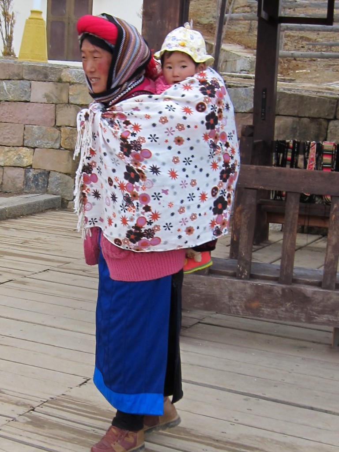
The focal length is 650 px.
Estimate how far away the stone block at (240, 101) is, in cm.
643.8
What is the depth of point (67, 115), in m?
7.383
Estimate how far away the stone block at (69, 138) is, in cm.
740.2
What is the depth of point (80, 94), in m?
7.316
